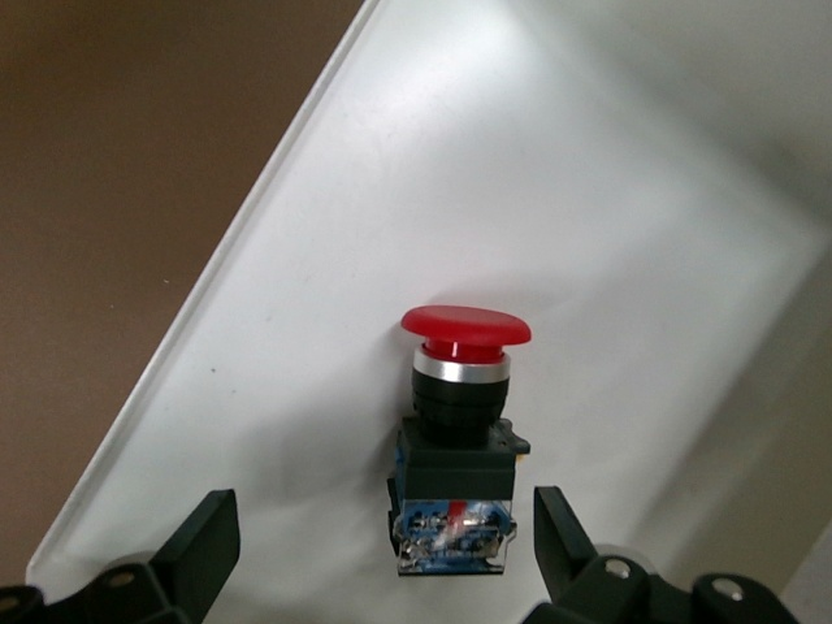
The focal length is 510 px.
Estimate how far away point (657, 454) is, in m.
0.19
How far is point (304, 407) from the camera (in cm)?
17.0
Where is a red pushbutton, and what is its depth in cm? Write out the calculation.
Location: (460, 334)
Endpoints: (419, 334), (531, 334)
Span in pixels = 531 - 419 = 112 px
Physical span ≈ 3.4 cm
Depth = focal length · physical span / span in pixels = 510 · 3.4 / 112 = 15.5 cm
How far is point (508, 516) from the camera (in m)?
0.15
